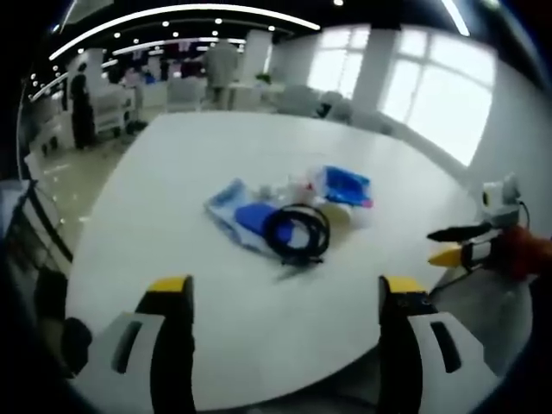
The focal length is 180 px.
I need to know which is nearer the camera, the blue packet at x=345, y=185 or the white round table at x=216, y=328.
(A) the white round table (B) the blue packet

(A) the white round table

I wonder if the blue pouch at x=242, y=216 is further away from the camera than the spot at pixel x=371, y=85.
(A) Yes (B) No

(B) No

Could you tell me how far apart the white round table at x=216, y=328 and the blue packet at x=345, y=185 really are?
(A) 0.33 m (B) 0.20 m

(A) 0.33 m

Estimate the distance from the camera to the spot at pixel x=379, y=61.
(A) 2.03 m (B) 3.21 m (C) 8.07 m (D) 5.09 m

(A) 2.03 m

Give me the range from the camera to the spot at pixel x=242, y=97.
(A) 10.88 m (B) 22.21 m (C) 2.61 m (D) 5.33 m

(C) 2.61 m

